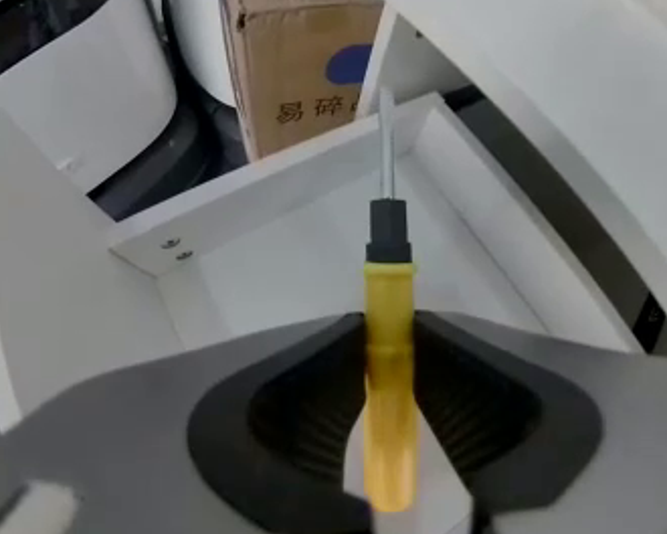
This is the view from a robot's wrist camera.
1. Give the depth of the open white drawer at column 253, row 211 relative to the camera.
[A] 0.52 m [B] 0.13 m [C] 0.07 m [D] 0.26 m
D
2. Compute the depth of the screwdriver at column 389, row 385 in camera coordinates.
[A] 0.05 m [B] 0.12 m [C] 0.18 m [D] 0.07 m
B
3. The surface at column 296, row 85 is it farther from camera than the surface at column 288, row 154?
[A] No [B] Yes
B
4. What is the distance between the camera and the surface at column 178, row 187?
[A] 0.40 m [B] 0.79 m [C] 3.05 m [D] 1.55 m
B
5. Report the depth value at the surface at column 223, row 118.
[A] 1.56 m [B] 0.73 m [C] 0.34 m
B
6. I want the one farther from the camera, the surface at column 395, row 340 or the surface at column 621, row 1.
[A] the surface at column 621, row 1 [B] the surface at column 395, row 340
A
